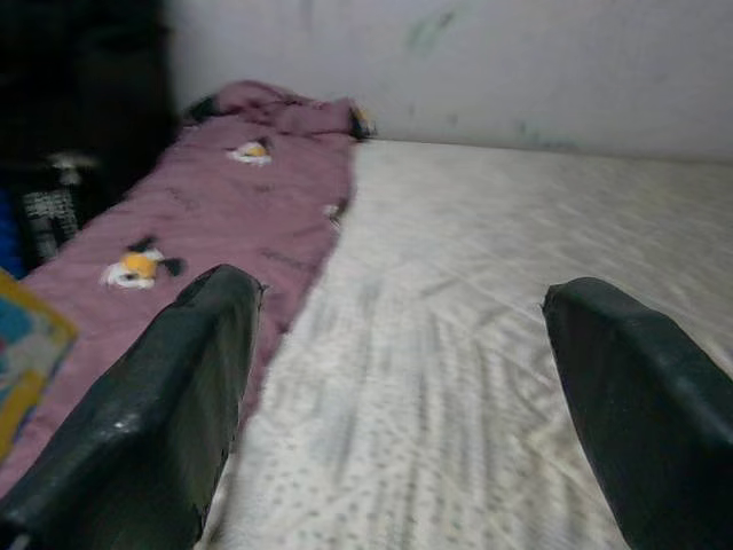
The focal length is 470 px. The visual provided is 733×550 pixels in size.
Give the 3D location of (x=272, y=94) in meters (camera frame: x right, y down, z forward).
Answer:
(-0.251, -0.461, 1.210)

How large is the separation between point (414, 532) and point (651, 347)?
0.392m

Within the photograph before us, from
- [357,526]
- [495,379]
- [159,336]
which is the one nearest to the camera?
[159,336]

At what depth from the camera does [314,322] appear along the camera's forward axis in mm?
628

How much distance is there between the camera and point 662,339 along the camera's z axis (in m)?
0.070

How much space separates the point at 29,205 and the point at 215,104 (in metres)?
0.502

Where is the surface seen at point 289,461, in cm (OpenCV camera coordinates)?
(-7.7, 18.5, 45.2)

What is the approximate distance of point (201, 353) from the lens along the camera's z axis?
0.067 m

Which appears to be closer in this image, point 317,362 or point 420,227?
point 317,362

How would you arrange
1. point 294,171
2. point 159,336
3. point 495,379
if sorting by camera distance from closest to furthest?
point 159,336 < point 495,379 < point 294,171

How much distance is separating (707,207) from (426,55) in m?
0.726

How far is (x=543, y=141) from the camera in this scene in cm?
125.0

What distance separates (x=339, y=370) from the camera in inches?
21.82

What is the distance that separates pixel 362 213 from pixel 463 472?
21.81 inches

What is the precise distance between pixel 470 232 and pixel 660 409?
80.4 centimetres

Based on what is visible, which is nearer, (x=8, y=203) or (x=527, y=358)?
(x=527, y=358)

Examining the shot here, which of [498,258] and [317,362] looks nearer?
[317,362]

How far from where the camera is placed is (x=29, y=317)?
0.848 ft

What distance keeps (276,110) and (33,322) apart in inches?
40.53

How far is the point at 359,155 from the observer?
115.9cm

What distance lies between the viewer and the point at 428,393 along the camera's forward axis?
20.83 inches

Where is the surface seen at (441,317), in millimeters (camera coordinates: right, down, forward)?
(101, 64, 643)

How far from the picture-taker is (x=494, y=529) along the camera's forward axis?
1.318 feet
